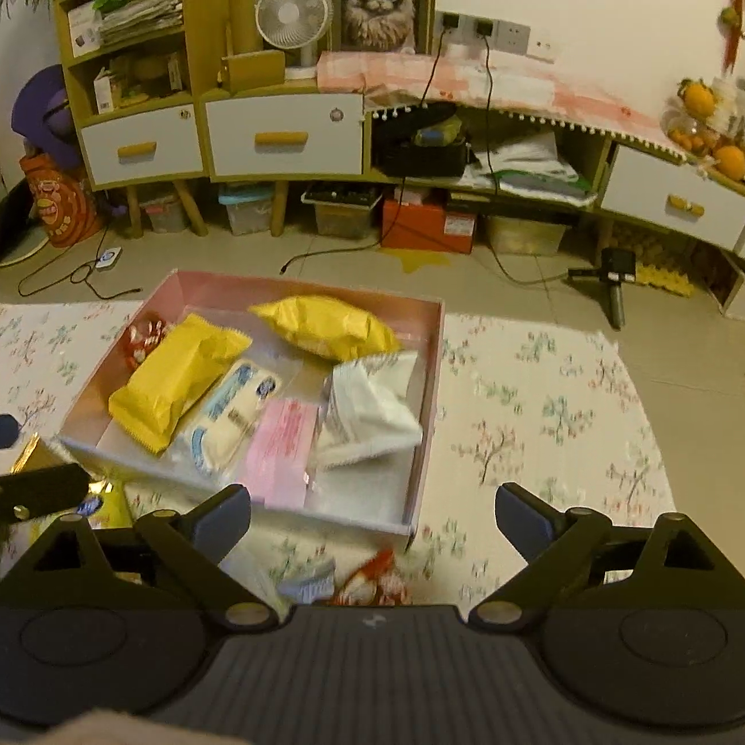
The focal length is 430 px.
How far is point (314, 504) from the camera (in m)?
0.27
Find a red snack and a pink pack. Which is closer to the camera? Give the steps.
Red snack: at (376, 581), depth: about 21.2 cm
Pink pack: at (282, 453), depth: about 23.5 cm
Depths: 21.2 < 23.5
Closer: red snack
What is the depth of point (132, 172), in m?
0.89
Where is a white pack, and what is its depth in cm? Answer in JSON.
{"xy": [371, 410], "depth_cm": 25.9}
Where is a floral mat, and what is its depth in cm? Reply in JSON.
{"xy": [542, 418], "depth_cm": 32.2}
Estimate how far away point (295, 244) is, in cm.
105.7
